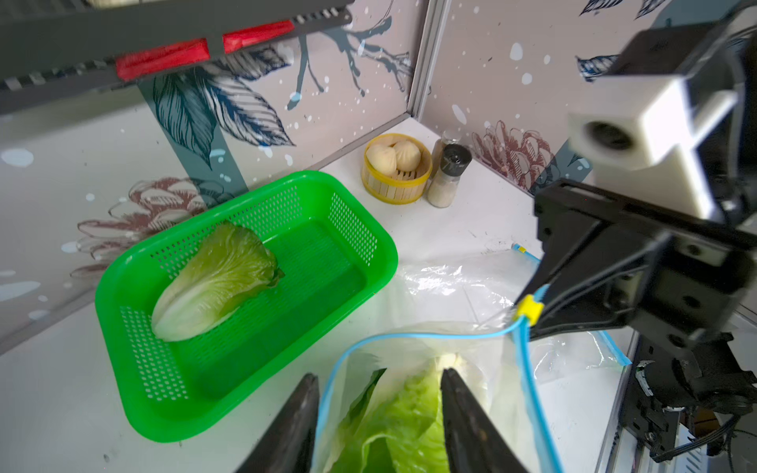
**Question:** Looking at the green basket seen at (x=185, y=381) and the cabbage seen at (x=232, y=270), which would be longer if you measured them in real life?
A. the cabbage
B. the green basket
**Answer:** B.

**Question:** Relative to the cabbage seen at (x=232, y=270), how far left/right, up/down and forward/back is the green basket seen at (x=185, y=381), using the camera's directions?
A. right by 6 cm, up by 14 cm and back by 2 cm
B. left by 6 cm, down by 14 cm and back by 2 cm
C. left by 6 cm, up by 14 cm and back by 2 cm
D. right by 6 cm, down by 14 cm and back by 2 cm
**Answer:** B.

